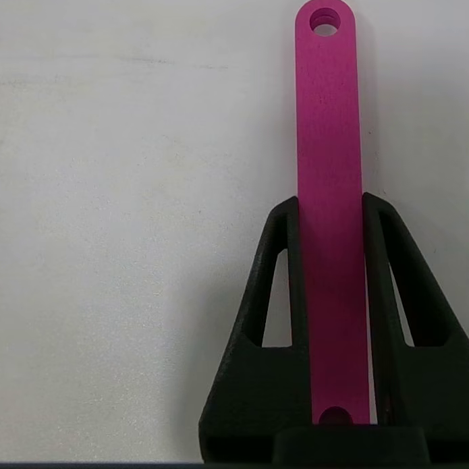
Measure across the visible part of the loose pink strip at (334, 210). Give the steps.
Real span ≈ 1.7 cm
Edges: (299, 212), (361, 209)
Span in the image = √((361 − 299)² + (212 − 209)²) = 62 px
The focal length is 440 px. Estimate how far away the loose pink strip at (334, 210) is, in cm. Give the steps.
Distance from the camera = focal length × real span ÷ span in the image = 440 × 1.7 ÷ 62 = 12.1 cm
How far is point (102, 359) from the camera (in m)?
0.12
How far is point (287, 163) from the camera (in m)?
0.13
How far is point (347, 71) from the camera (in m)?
0.12
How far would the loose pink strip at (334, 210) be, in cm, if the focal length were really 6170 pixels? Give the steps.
Distance from the camera = focal length × real span ÷ span in the image = 6170 × 1.7 ÷ 62 = 169.2 cm
